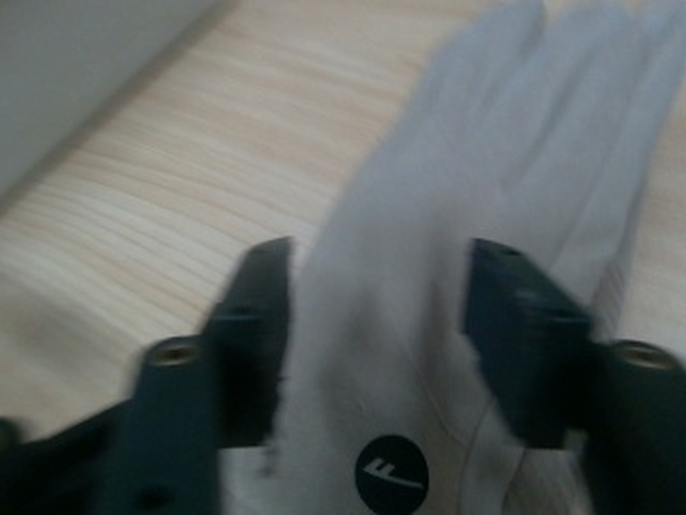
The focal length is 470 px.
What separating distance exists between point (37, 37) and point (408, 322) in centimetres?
19.8

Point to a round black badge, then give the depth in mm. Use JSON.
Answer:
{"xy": [391, 475], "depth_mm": 103}

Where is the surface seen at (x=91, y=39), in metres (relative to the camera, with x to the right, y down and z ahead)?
(-0.119, -0.103, 0.215)

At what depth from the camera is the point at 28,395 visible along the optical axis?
0.511 feet

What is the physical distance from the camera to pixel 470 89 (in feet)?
0.601

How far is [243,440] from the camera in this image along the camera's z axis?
0.259 feet

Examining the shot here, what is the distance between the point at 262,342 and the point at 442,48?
0.184 meters

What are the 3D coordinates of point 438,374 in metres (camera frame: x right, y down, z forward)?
(0.024, 0.030, 0.119)

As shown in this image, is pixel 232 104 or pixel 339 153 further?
pixel 232 104

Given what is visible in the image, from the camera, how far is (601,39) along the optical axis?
18.5cm

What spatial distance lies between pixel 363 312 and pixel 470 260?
0.155 feet

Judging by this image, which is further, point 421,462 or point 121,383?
point 121,383

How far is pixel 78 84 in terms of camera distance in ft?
0.716

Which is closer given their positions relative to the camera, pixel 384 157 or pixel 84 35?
pixel 384 157

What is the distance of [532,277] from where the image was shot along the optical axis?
8.4 centimetres

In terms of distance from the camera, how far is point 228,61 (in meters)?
0.244

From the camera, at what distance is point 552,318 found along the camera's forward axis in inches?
2.83
